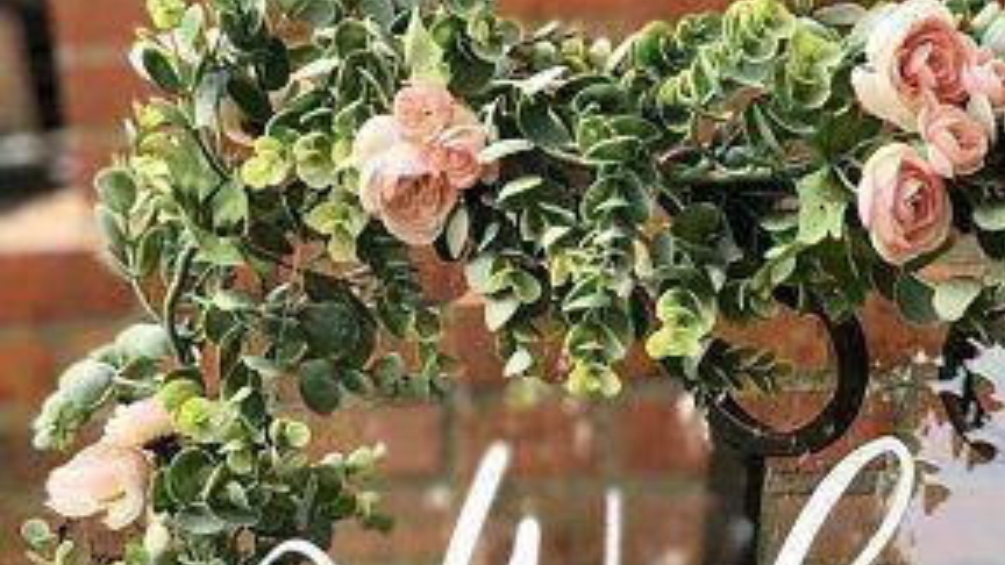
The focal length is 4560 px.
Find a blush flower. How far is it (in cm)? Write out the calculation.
Location: (420, 162)
Endpoints: (396, 235), (444, 81)
Size in pixels = sqrt((444 - 396)^2 + (235 - 81)^2) = 161 px
Real size: about 6.9 cm
Depth = focal length * real size / size in pixels = 4560 * 6.9 / 161 = 195.4 cm
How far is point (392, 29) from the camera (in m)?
2.001
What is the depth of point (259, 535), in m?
2.076
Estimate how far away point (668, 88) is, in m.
1.952
